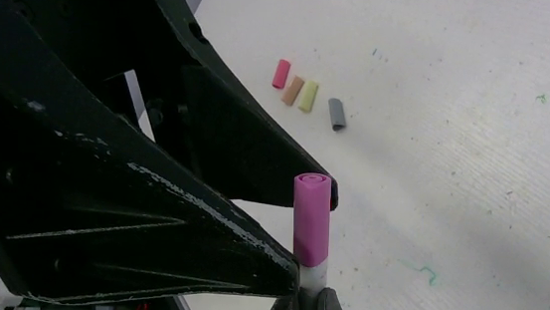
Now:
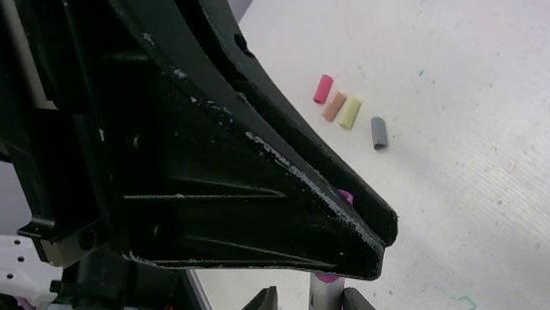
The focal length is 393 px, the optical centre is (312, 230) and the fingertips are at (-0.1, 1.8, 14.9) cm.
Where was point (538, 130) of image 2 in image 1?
[486, 100]
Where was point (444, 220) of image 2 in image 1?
[402, 195]
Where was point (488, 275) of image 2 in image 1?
[446, 245]
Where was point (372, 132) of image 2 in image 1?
[330, 113]
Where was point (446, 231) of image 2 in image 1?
[404, 206]
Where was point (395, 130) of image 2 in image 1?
[352, 110]
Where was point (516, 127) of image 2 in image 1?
[465, 99]
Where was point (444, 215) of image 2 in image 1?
[402, 190]
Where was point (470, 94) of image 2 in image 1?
[422, 69]
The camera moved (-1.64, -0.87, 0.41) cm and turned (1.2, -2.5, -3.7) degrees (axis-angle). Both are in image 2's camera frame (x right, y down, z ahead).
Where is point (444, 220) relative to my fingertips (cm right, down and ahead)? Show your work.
Same point in image 1: (402, 195)
Lens distortion: small
Without the rotation = (402, 195) rotated by (-1.2, 2.5, 3.7) degrees = (422, 209)
Parallax in x = 422 - 444 = -22 px
Pixels from centre = 422 - 312 = 110 px
Depth = (focal length · move right - pixels from centre · move ahead) / parallax = (393 · (-1.64) - 110 · 0.41) / (-22) = (-644.52 - 45.1) / (-22) = -689.62 / (-22) = 31.3 cm
Right of the camera = (x - centre x) · depth / focal length = (444 - 312) · 31.3 / 393 = 10.5 cm
Down from the camera = (y - centre y) · depth / focal length = (220 - 230) · 31.3 / 393 = -0.8 cm
From the fingertips = (right, down, depth) - fingertips = (10.5, -0.8, 31.3) - (-0.1, 1.8, 14.9) = (10.6, -2.6, 16.4) cm
Between the fingers? no
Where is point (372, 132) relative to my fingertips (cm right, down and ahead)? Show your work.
Same point in image 1: (330, 113)
Lens distortion: small
Without the rotation = (330, 113) rotated by (-1.2, 2.5, 3.7) degrees = (354, 123)
Parallax in x = 354 - 372 = -18 px
Pixels from centre = 354 - 312 = 42 px
Depth = (focal length · move right - pixels from centre · move ahead) / parallax = (393 · (-1.64) - 42 · 0.41) / (-18) = (-644.52 - 17.22) / (-18) = -661.74 / (-18) = 36.8 cm
Right of the camera = (x - centre x) · depth / focal length = (372 - 312) · 36.8 / 393 = 5.6 cm
Down from the camera = (y - centre y) · depth / focal length = (132 - 230) · 36.8 / 393 = -9.2 cm
From the fingertips = (right, down, depth) - fingertips = (5.6, -9.2, 36.8) - (-0.1, 1.8, 14.9) = (5.7, -11.0, 21.9) cm
Between the fingers? no
